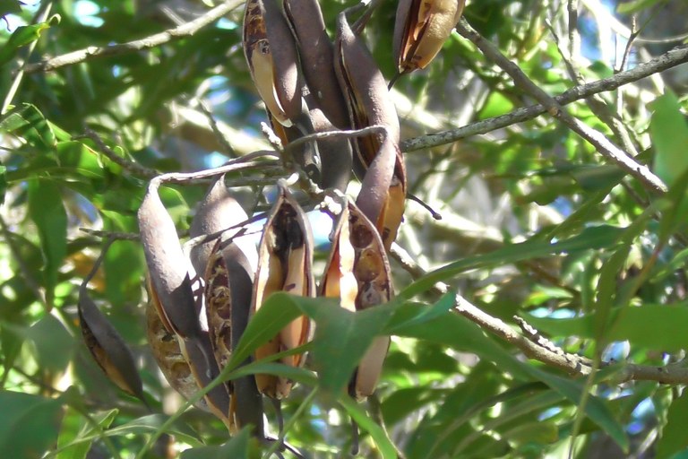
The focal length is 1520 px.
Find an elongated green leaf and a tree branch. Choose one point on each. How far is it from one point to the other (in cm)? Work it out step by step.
Elongated green leaf: pixel (518, 255), depth ≈ 58.4 cm
Tree branch: pixel (563, 114), depth ≈ 78.5 cm
Offset across the image ≈ 8.4 cm
Depth offset = 78.5 − 58.4 = 20.1 cm
Distance = √(offset across the image² + depth offset²) = √(8.4² + 20.1²) = 21.8 cm
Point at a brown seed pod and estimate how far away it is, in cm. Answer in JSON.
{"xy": [177, 298], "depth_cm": 63.7}
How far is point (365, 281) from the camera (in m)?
0.61
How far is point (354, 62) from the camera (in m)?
0.69
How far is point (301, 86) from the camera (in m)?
0.70
